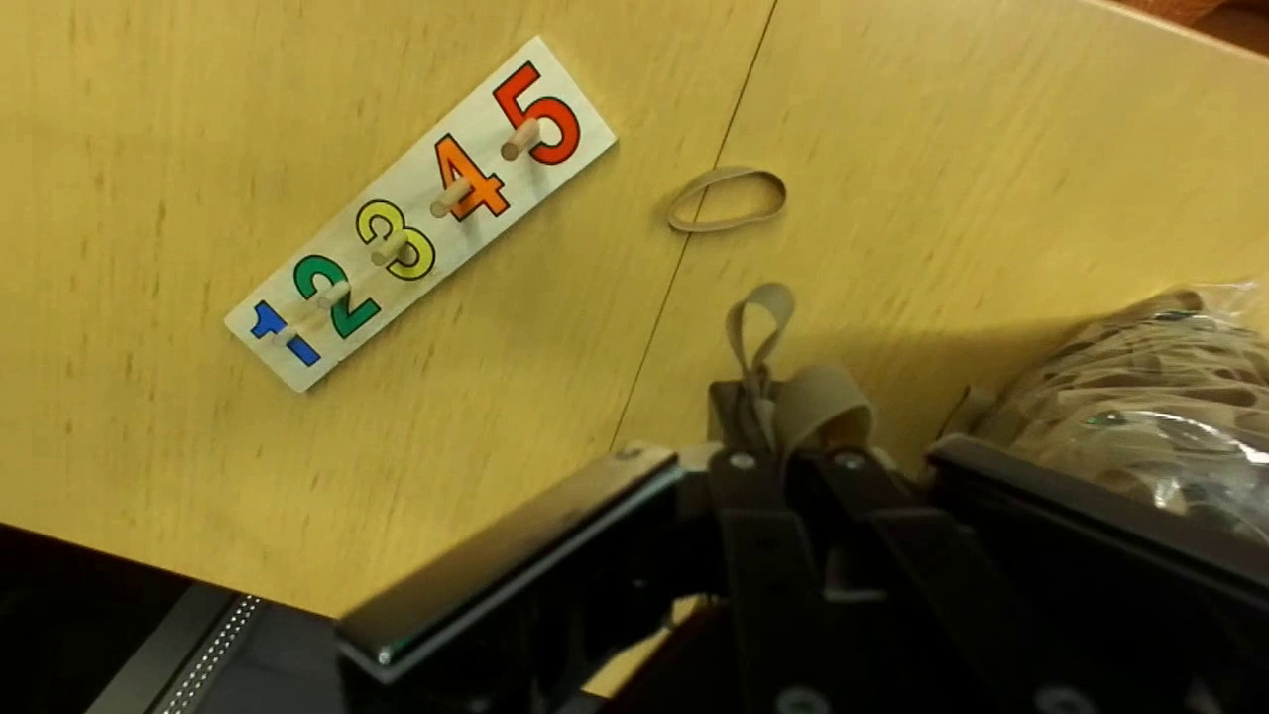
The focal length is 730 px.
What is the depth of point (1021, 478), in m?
0.117
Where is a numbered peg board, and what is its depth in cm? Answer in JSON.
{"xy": [301, 335], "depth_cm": 36.7}
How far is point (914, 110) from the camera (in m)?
0.308
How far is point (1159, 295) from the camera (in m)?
0.333
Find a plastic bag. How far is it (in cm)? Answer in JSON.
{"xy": [1134, 413], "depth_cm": 23.6}
